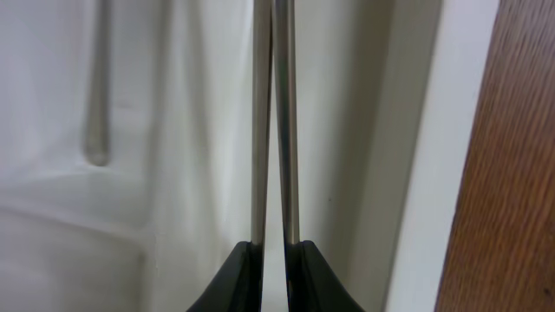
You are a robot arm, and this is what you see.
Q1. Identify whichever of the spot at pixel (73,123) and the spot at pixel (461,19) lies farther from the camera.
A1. the spot at pixel (73,123)

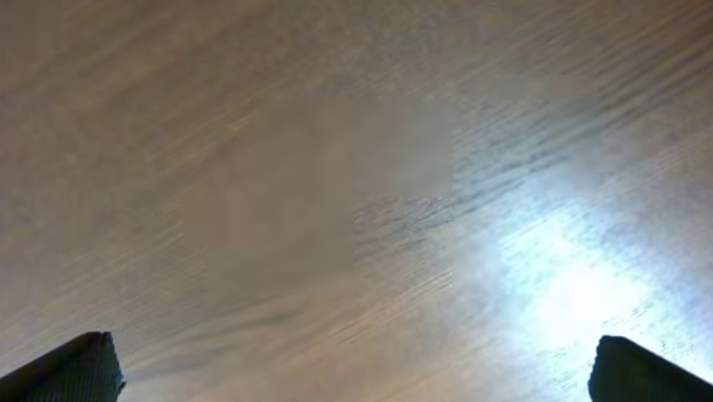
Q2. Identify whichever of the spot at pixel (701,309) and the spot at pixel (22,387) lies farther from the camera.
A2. the spot at pixel (701,309)

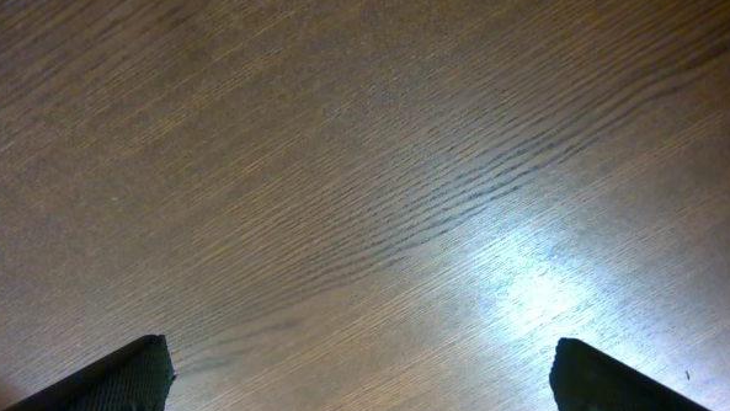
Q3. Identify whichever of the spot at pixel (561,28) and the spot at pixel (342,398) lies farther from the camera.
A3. the spot at pixel (342,398)

